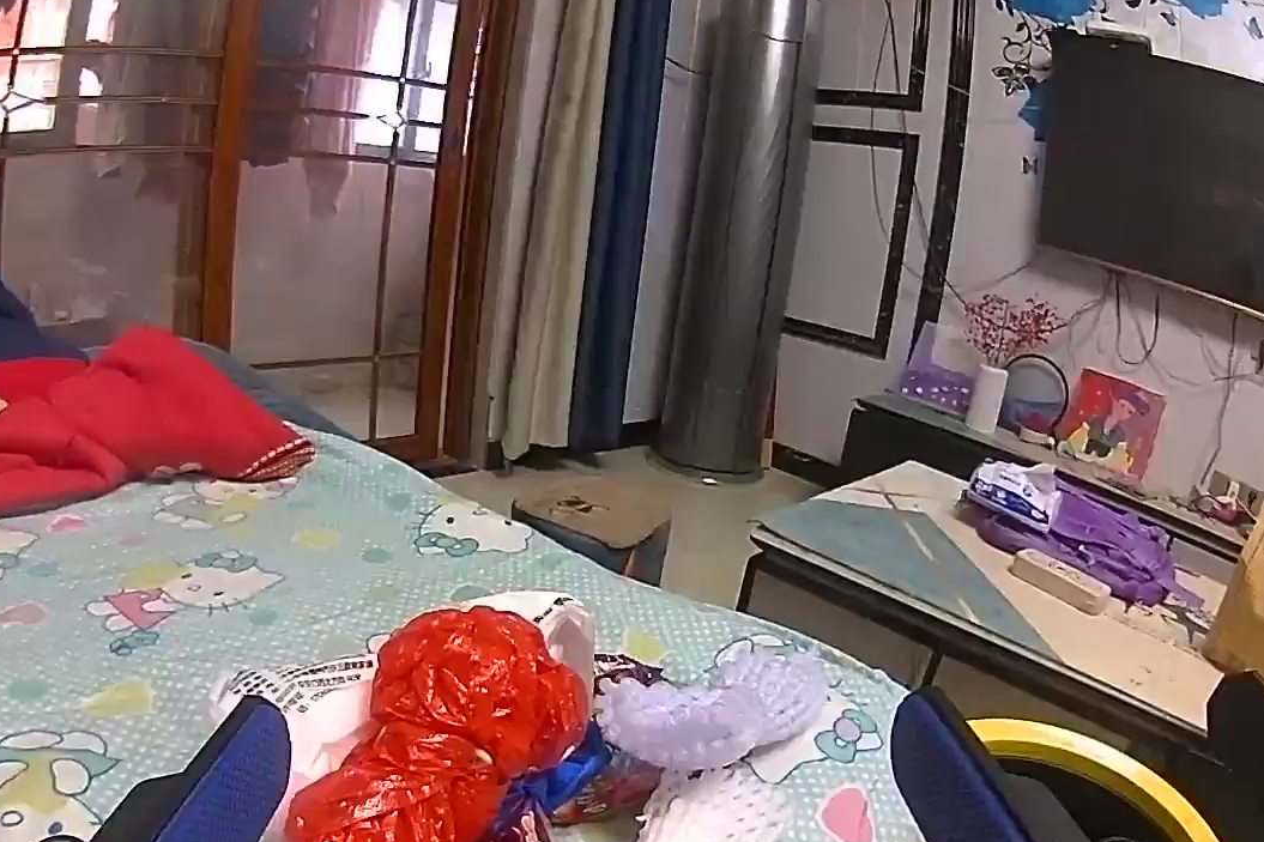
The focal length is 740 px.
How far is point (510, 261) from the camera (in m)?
2.166
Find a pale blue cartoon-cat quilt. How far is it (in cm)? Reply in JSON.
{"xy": [53, 703], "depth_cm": 28.1}
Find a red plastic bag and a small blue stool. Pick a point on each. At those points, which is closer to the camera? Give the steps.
Red plastic bag: pixel (472, 703), depth: about 21.7 cm
Small blue stool: pixel (598, 519), depth: about 150.2 cm
Comparison: 21.7 < 150.2
Answer: red plastic bag
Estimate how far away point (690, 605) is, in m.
0.477
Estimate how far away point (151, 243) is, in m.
1.556
